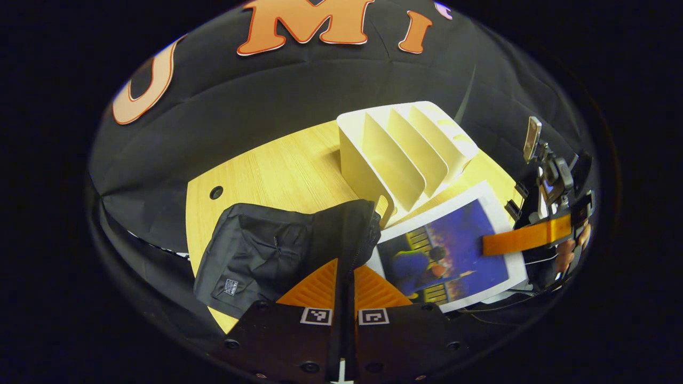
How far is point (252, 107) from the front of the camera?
391 mm

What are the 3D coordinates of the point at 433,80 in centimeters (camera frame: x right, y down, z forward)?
(44.3, -62.7, 55.0)

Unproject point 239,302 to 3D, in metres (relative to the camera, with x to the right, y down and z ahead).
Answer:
(-0.167, 0.201, 0.189)

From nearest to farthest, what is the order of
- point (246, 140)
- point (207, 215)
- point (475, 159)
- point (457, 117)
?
point (207, 215), point (246, 140), point (475, 159), point (457, 117)

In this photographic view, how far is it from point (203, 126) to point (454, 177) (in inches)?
30.76

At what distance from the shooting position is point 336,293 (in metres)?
0.091

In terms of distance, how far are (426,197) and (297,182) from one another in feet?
1.221

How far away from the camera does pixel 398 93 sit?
1.930 ft

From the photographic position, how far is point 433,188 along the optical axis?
0.408m

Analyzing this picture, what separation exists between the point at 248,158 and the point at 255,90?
27.3 centimetres

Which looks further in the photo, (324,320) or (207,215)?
(207,215)

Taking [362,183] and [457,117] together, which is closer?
[362,183]

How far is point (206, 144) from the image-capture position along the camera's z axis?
1.323 ft

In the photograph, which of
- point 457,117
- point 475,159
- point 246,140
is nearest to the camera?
point 246,140

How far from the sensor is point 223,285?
0.202 m

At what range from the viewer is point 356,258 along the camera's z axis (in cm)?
13.5

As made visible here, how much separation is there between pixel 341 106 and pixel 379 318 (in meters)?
0.665

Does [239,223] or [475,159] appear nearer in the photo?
[239,223]

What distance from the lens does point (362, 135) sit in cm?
41.9

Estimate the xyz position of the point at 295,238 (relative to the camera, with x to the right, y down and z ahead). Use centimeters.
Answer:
(-8.3, 9.0, 29.3)

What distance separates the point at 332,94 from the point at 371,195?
41.7 cm

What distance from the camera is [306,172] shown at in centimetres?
49.6

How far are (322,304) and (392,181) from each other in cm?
39.2
